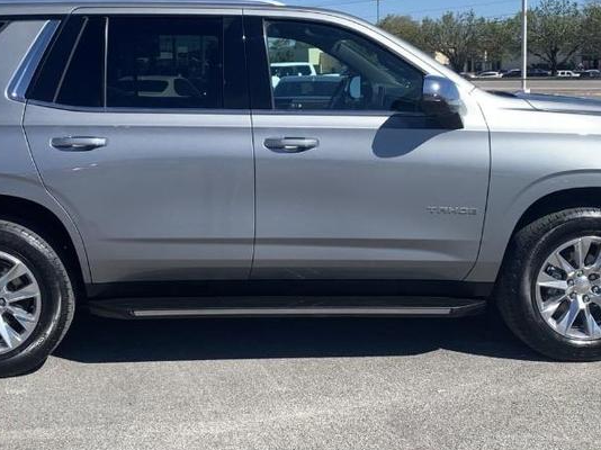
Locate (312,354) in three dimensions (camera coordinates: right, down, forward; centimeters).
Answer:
(6, 74, 455)

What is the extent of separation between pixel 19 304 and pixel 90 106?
3.67 feet

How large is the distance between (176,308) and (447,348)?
164 cm

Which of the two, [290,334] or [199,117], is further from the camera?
[290,334]

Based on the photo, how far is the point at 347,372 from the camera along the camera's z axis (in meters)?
4.30

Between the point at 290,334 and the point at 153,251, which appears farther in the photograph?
the point at 290,334

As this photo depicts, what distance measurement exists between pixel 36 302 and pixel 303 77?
191 centimetres

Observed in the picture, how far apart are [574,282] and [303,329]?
1.61 meters

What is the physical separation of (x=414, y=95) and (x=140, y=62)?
4.87 ft

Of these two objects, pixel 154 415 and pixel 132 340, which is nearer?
pixel 154 415

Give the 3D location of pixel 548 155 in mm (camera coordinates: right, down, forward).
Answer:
(1297, -368, 4191)

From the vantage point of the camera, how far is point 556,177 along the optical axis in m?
4.21

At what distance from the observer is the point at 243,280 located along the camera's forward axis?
13.9ft

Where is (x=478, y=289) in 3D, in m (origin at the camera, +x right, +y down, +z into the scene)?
(0.97, 0.35, 4.38)

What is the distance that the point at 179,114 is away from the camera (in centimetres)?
403

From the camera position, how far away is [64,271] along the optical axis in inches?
160

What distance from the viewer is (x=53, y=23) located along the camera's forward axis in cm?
408

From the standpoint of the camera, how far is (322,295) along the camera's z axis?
14.1 feet

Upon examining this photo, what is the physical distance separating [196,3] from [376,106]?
113cm

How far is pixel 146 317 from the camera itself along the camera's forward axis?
4094mm

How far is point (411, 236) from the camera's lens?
4.20 meters
